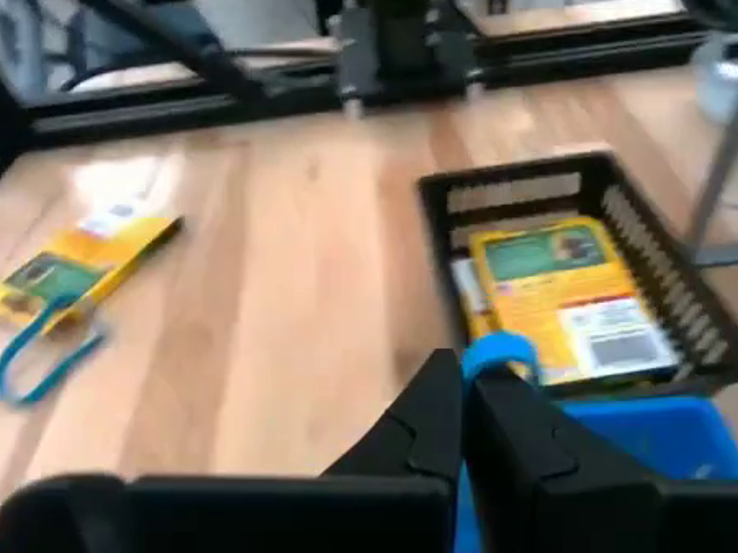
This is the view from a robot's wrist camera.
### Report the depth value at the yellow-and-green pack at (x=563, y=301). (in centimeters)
I'd say 25.5 cm.

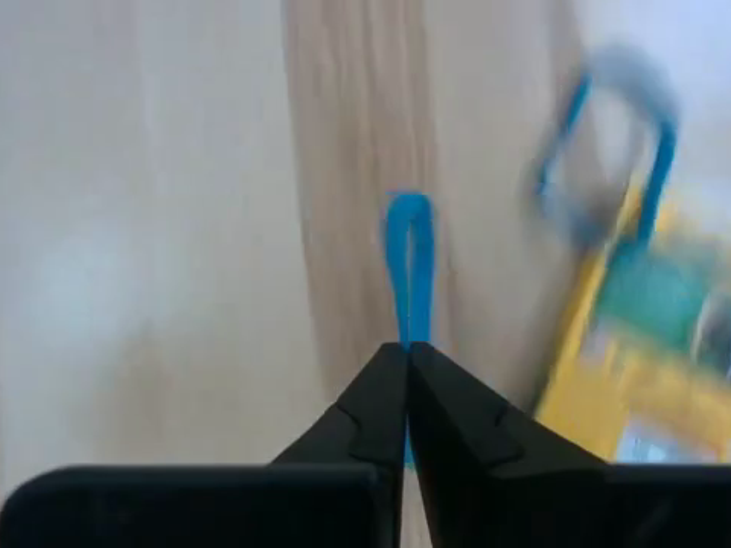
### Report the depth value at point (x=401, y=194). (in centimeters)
I'd say 15.4 cm.

